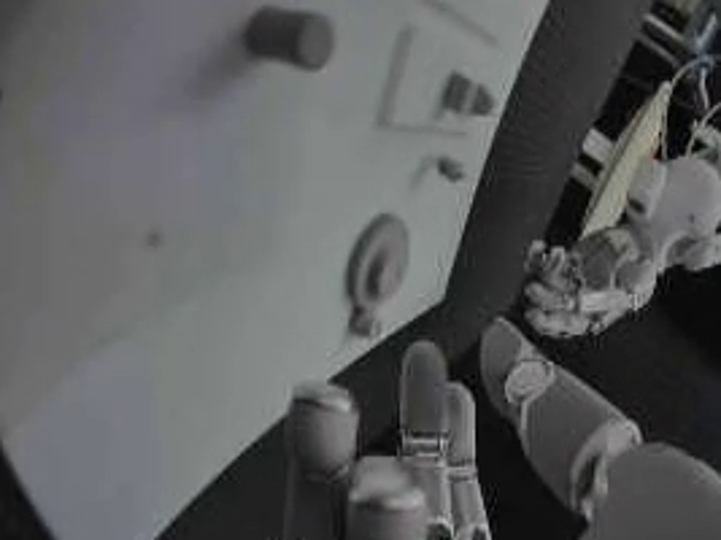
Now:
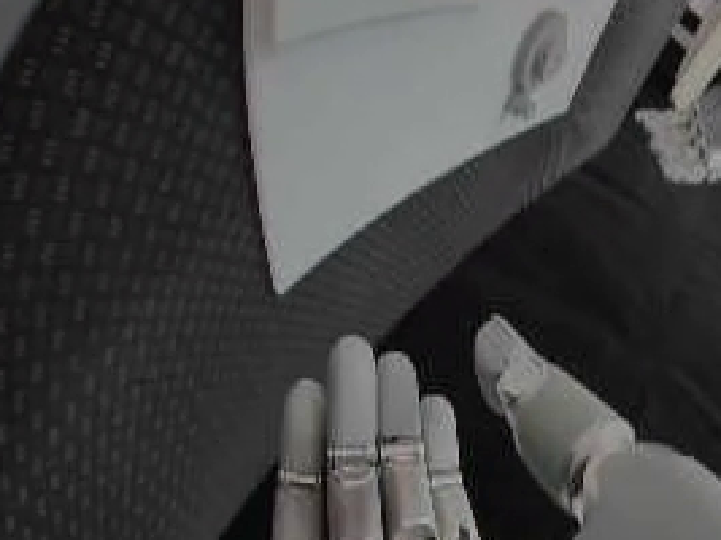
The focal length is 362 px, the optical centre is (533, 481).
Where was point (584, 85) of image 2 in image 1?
[456, 267]
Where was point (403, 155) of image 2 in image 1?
[210, 432]
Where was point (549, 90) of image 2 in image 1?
[404, 291]
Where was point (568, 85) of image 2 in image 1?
[431, 275]
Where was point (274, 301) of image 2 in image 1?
out of view
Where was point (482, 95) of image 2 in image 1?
[300, 334]
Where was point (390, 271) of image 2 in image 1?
[239, 528]
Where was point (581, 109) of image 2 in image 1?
[460, 290]
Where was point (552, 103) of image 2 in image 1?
[413, 301]
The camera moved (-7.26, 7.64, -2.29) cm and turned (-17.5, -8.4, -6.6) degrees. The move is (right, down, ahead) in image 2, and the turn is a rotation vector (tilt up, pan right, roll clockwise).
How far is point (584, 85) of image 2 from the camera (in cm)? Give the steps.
In image 1: (456, 267)
Lens distortion: too large to triangulate
Depth ~ 35.2 cm
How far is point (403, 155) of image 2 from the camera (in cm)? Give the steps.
In image 1: (210, 432)
Lens distortion: too large to triangulate
Depth ~ 19.1 cm
